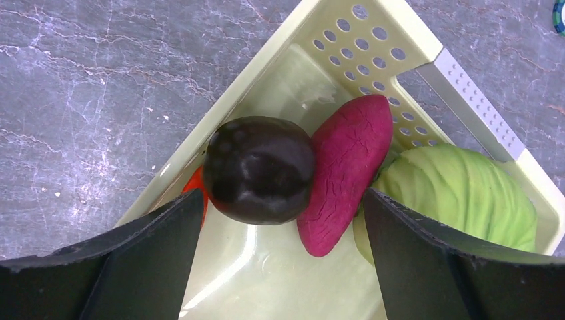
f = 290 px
Centring the green cabbage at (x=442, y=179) horizontally in the frame: does it need to travel right or left?
Answer:
left
Is it true that the eggplant is within 2 inches of the gripper's pointing axis?
Answer:
yep
